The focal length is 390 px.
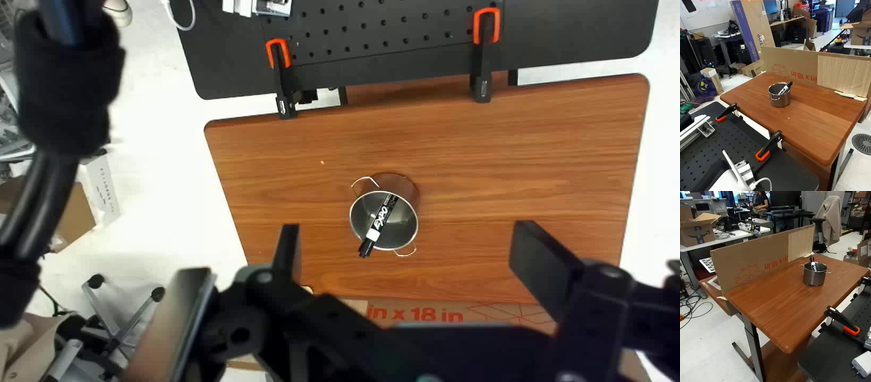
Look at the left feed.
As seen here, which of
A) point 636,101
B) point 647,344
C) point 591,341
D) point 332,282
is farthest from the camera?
point 332,282

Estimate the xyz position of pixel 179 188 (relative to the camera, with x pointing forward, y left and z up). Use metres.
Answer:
(1.811, 0.751, 0.016)

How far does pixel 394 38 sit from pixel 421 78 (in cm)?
6.1

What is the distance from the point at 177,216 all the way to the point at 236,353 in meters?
1.940

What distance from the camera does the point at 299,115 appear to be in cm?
58.1

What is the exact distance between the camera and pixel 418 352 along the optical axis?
7.7 centimetres

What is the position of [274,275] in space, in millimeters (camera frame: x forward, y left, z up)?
(114, 19, -24)

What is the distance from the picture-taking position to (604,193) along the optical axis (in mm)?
516

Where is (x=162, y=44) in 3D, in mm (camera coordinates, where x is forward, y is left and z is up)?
(1489, 682, 565)

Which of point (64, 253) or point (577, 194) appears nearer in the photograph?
point (577, 194)

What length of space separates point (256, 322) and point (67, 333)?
2540 mm

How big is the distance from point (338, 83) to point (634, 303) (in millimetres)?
479

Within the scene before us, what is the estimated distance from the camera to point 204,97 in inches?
23.78

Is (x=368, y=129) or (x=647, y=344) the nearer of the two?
(x=647, y=344)

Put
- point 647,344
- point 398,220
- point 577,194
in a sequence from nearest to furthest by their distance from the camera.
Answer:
point 647,344, point 577,194, point 398,220

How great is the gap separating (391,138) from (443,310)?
0.302 metres

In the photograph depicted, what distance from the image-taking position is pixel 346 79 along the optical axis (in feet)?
1.759

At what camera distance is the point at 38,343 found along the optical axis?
70.30 inches

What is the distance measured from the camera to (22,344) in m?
1.768

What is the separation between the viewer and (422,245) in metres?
0.628

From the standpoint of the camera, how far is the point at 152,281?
7.163 ft

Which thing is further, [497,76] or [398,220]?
[398,220]

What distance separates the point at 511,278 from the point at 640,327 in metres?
0.541
